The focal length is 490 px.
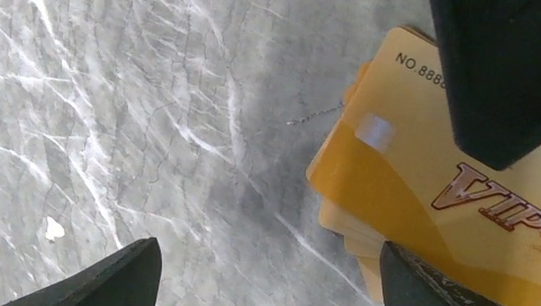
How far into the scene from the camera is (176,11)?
0.558ft

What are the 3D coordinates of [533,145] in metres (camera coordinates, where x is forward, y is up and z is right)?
(0.095, 0.001, 0.053)

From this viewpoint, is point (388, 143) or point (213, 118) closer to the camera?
point (388, 143)

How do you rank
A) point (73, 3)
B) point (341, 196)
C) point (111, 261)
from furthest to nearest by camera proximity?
point (73, 3) > point (341, 196) > point (111, 261)

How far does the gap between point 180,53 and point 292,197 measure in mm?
63

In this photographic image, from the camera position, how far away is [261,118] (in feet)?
0.53

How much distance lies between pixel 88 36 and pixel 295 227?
4.18 inches

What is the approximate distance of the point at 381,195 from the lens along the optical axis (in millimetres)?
143

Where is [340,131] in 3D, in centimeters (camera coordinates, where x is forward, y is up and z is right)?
(14.5, 0.6, 2.1)

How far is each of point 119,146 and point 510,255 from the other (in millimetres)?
143

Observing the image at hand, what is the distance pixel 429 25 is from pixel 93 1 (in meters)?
0.12

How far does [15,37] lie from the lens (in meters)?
0.21

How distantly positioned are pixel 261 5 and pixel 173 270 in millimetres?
106

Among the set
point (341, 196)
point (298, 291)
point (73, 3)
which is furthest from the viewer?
point (73, 3)

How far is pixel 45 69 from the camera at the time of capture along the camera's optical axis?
20.2 cm

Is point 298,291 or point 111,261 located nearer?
point 111,261

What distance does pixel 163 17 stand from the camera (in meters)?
0.17

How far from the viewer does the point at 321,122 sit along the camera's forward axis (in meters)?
0.15

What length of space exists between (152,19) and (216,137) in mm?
47

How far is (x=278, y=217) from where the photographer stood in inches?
6.56

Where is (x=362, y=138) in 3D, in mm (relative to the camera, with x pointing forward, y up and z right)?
(143, 4, 27)

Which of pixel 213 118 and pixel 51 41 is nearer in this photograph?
pixel 213 118

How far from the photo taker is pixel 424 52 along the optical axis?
0.13 metres
